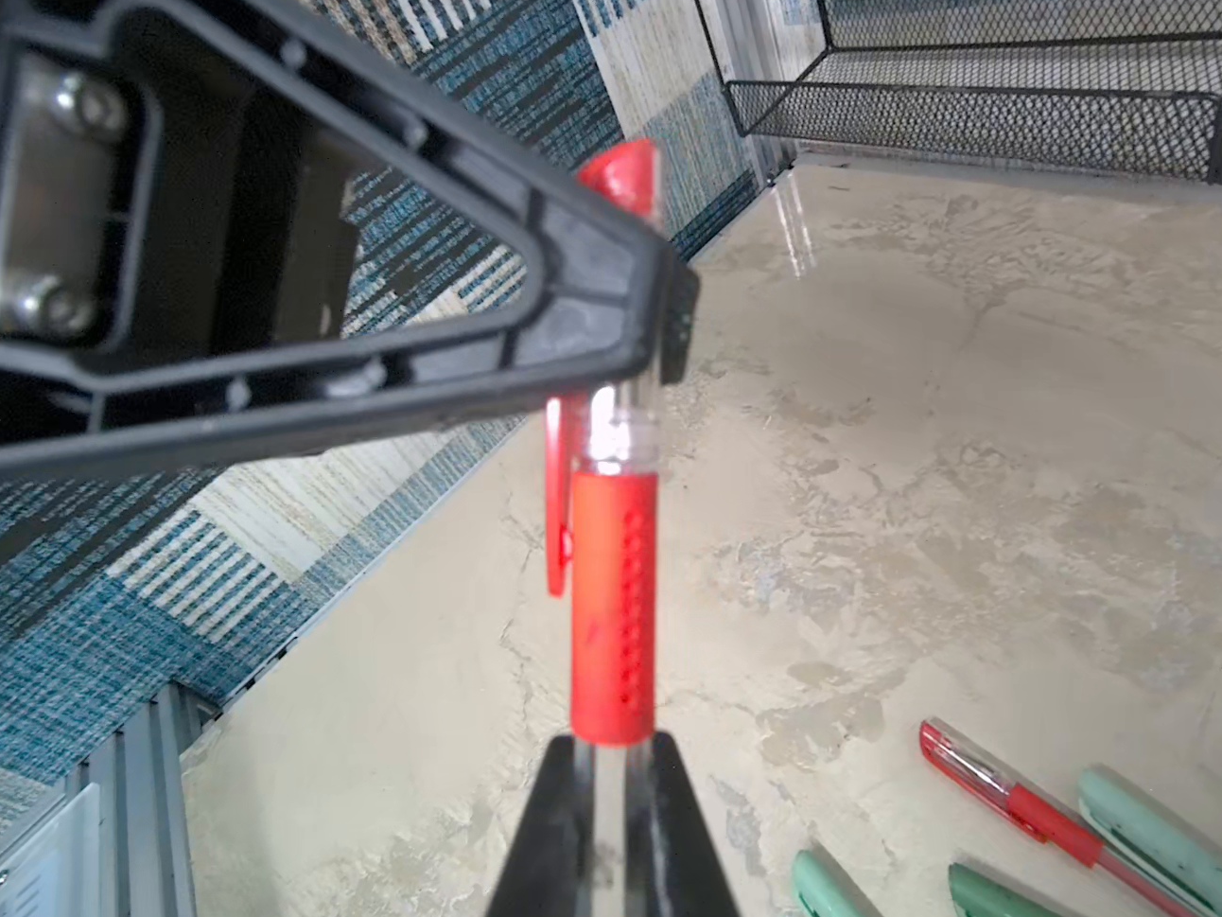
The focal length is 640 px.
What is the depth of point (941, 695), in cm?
28.4
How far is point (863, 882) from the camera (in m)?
0.254
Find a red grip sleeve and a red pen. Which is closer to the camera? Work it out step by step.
Red grip sleeve: pixel (616, 500), depth ≈ 8.1 cm
Red pen: pixel (988, 780), depth ≈ 25.2 cm
Comparison: 8.1 < 25.2
Closer to the camera: red grip sleeve
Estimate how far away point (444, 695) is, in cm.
39.6
